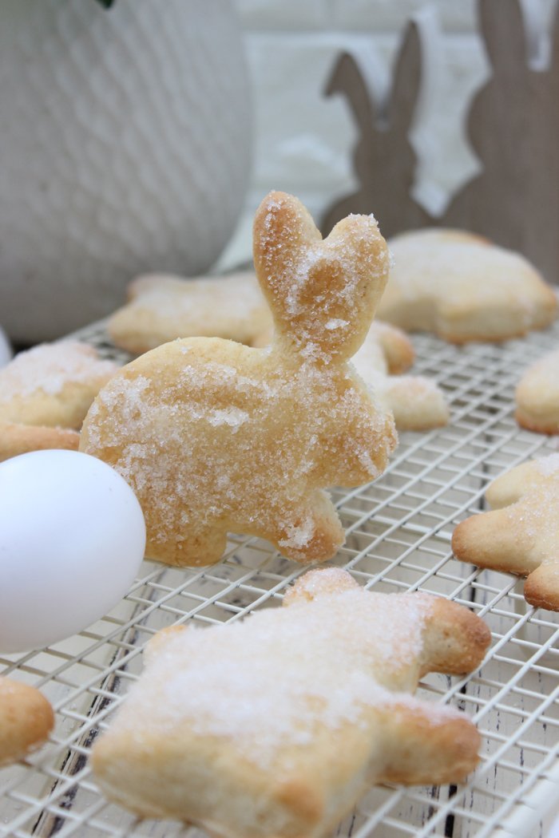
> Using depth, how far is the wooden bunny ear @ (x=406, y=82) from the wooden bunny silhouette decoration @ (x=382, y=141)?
about 0.031 meters
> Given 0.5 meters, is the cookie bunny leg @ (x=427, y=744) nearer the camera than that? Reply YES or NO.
YES
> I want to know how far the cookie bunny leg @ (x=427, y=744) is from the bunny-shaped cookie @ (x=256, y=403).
about 0.110 meters
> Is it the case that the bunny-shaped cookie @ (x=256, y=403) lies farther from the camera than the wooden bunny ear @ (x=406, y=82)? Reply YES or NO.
NO
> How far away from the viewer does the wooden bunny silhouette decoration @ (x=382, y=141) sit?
about 0.690 meters
